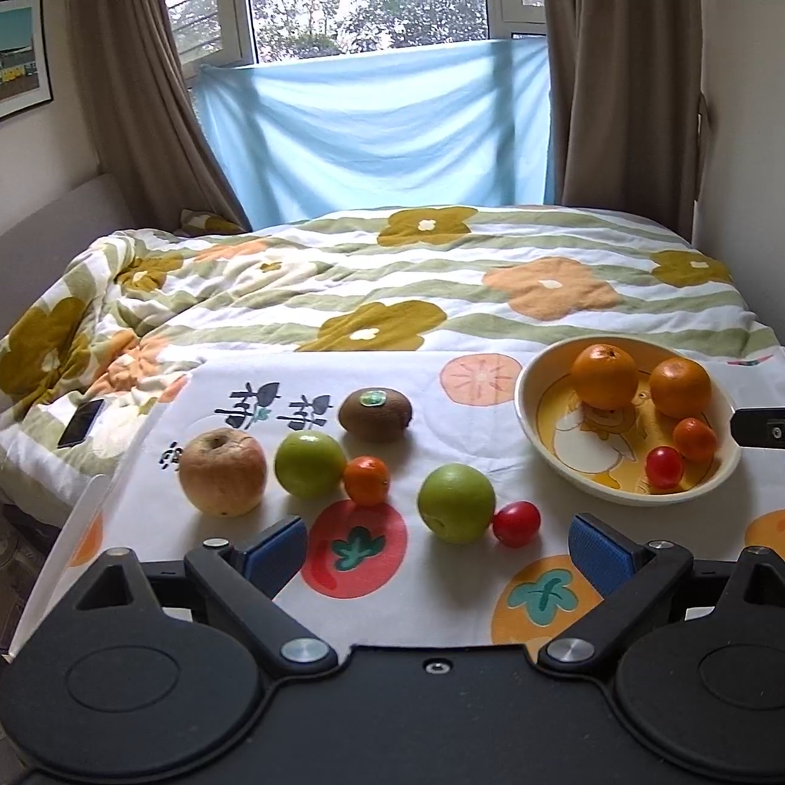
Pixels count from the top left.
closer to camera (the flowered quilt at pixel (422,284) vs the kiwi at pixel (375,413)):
The kiwi.
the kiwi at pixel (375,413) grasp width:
6.3 centimeters.
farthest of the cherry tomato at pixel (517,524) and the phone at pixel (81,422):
The phone.
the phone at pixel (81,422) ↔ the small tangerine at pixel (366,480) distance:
79.7 centimeters.
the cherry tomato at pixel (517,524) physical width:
3.4 centimeters.
